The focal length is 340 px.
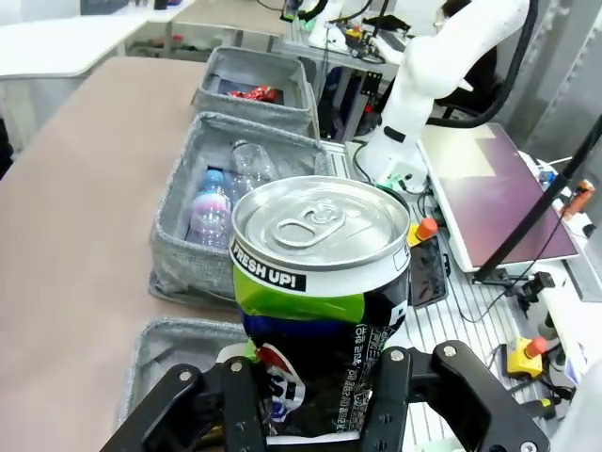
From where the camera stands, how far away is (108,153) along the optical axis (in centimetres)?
52.6

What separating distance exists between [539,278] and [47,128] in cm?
110.5

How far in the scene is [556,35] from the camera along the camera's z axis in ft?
7.18

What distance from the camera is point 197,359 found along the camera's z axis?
0.34 metres

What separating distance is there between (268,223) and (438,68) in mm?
676

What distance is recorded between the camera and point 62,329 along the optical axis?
1.052 feet

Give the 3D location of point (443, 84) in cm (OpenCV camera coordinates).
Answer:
(29.5, -30.7, 62.2)

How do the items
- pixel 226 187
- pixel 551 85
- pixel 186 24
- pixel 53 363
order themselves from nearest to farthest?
pixel 53 363, pixel 226 187, pixel 186 24, pixel 551 85

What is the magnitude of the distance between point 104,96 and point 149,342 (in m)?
0.61

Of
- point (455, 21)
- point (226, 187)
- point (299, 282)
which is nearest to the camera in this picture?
point (299, 282)

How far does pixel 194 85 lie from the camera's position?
748 mm

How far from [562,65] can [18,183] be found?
12.214 ft

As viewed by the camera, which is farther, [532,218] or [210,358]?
[532,218]

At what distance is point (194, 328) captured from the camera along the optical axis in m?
0.31

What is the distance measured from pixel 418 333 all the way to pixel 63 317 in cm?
59.0

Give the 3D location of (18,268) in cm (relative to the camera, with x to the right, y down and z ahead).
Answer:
(-38.4, 5.0, 34.4)

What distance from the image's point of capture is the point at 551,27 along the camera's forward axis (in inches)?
86.86

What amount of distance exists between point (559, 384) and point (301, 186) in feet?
2.47

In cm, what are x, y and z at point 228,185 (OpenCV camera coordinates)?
(-10.6, -6.5, 47.8)

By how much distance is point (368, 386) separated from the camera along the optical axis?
0.345ft

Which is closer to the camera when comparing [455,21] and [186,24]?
[455,21]

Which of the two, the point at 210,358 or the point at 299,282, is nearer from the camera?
the point at 299,282

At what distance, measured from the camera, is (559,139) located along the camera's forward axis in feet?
7.78
